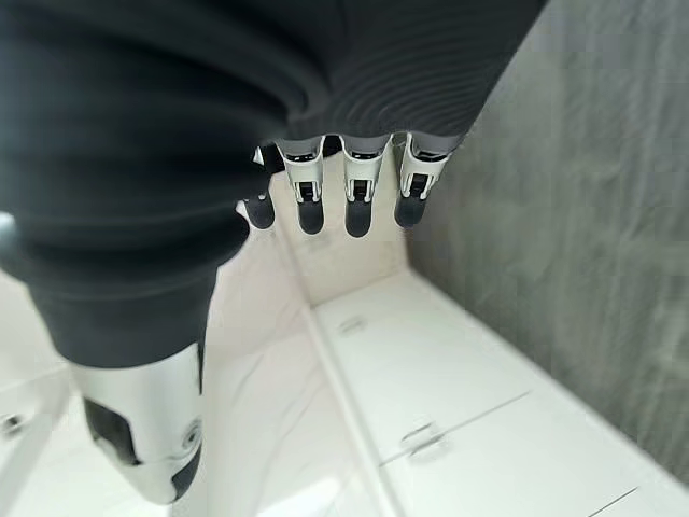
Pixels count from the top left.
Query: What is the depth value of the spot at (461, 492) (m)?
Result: It's 0.974 metres away.
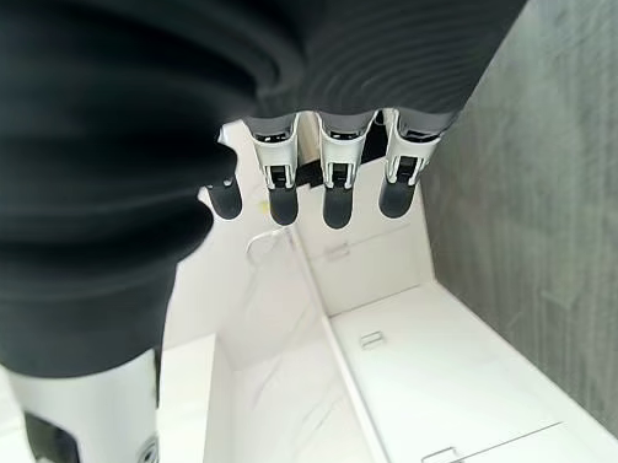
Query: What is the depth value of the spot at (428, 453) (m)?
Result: It's 1.290 metres away.
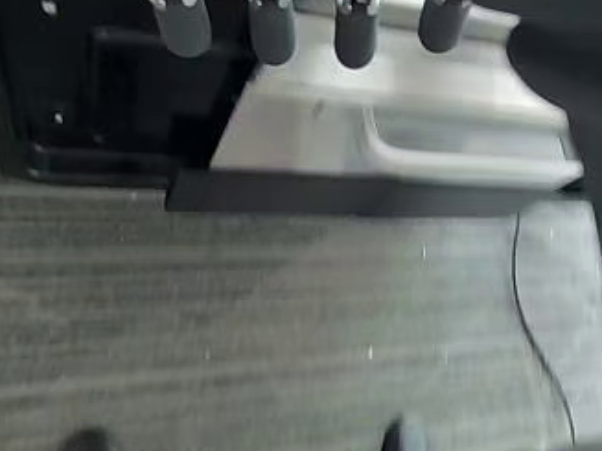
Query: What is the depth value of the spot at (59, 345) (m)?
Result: It's 0.698 metres away.
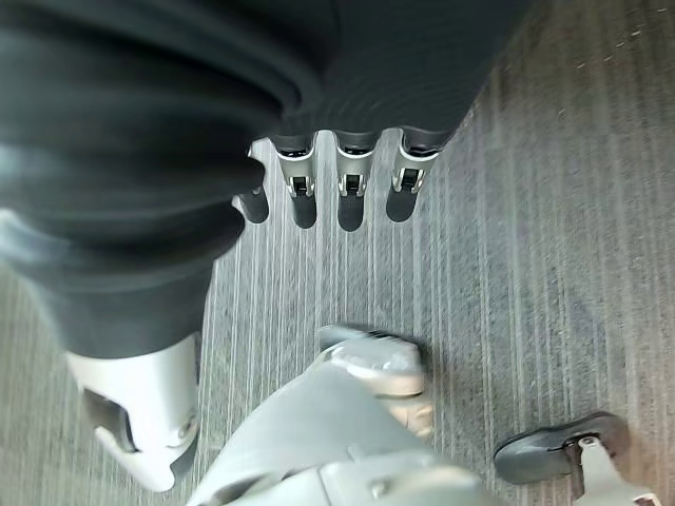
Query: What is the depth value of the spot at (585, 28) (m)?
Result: It's 0.570 metres away.
